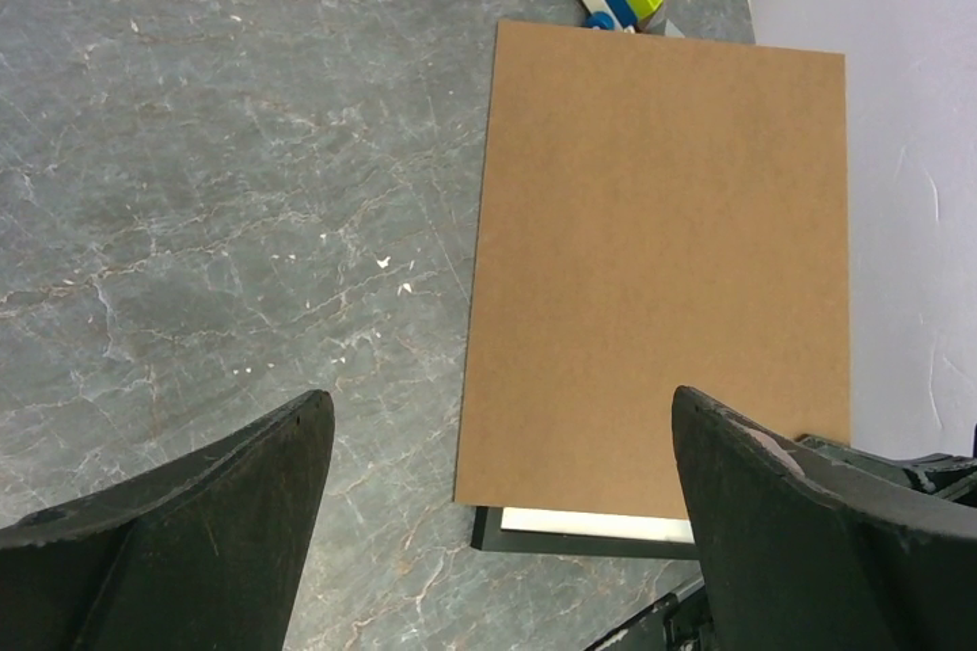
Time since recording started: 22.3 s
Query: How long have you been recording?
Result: 22.3 seconds
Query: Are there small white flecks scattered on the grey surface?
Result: Yes, there are several.
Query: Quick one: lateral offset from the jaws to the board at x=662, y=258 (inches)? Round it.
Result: right by 5 inches
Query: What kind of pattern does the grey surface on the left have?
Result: It has a marble-like pattern of thin, pale and brownish veins.
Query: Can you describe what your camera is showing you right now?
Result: I'm looking down at a grey stone-like surface, with a flat brown board lying on the right next to a pale wall. The board rests over something with a dark edge and a white strip, and a small blue, white and yellow-green object peeks out at the top. My two dark gripper fingers reach in from the bottom of the view.
